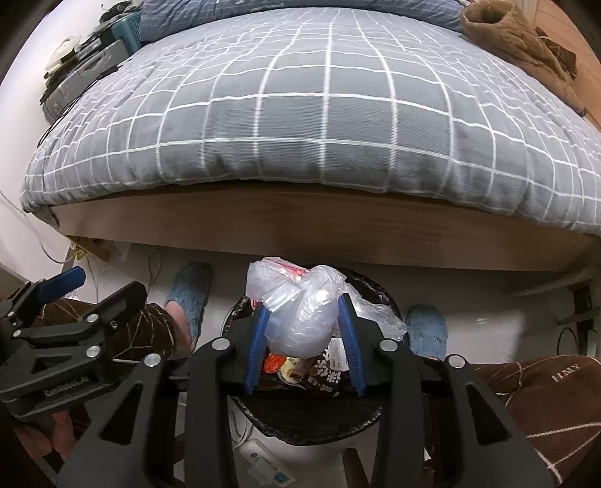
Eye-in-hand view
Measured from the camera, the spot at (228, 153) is 0.16m away.
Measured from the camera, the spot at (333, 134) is 0.15m away.
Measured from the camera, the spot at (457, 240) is 0.25m away.
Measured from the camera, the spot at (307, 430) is 0.26m away.
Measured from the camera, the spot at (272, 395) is 0.34m away.
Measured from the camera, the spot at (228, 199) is 0.24m away.
